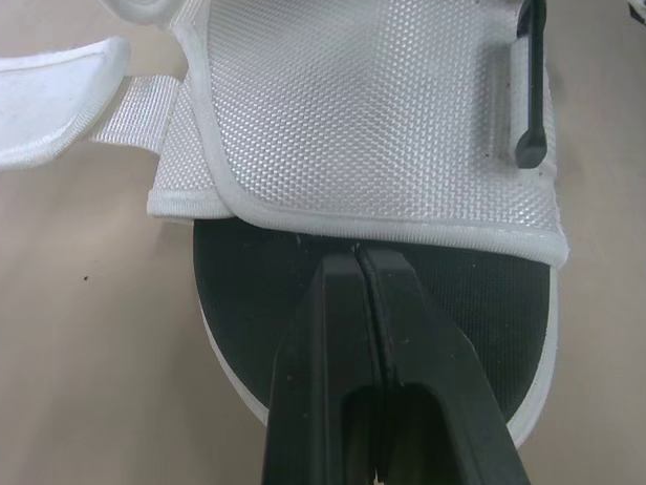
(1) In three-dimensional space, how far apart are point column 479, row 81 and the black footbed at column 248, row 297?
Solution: In the real scene, point column 479, row 81 and the black footbed at column 248, row 297 are separated by 2.9 inches, point to point.
